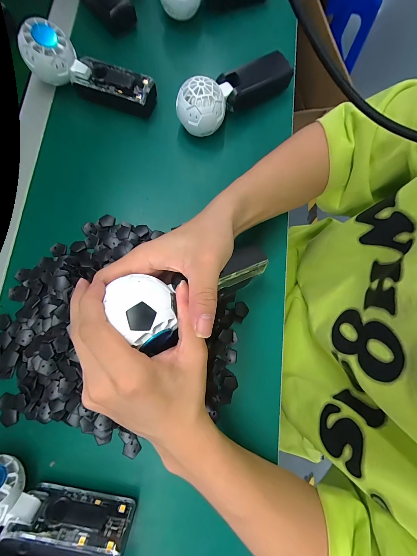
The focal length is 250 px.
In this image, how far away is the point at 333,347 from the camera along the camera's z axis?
0.315 m

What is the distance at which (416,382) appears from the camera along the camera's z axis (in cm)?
20.0

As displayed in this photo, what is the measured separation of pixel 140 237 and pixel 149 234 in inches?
0.50

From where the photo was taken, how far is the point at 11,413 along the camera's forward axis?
0.272 metres

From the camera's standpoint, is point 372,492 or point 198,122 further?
point 198,122

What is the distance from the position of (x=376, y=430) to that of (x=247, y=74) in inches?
17.29

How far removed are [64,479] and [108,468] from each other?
0.043 m

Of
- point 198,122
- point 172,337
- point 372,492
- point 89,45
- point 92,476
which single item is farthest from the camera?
point 89,45

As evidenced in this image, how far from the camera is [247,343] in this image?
30.2 centimetres

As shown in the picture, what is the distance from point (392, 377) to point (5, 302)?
42.8 cm

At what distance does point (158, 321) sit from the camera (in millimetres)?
172

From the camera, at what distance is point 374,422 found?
0.248 meters

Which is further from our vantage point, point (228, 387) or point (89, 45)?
point (89, 45)

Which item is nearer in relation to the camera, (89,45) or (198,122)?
(198,122)

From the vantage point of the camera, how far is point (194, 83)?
0.962 feet

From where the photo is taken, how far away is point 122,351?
0.511 feet

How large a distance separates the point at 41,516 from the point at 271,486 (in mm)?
213

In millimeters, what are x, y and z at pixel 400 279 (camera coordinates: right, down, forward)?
(184, 2, 236)

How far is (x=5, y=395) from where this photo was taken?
275 millimetres

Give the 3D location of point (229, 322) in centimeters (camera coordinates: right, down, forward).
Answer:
(2.5, 5.4, 29.5)

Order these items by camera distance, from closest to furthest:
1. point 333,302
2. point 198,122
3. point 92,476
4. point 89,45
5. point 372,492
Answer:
point 372,492
point 92,476
point 198,122
point 333,302
point 89,45

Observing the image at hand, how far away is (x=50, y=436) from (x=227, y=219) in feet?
1.006

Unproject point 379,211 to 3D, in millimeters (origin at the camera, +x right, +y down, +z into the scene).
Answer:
(184, -72, 264)
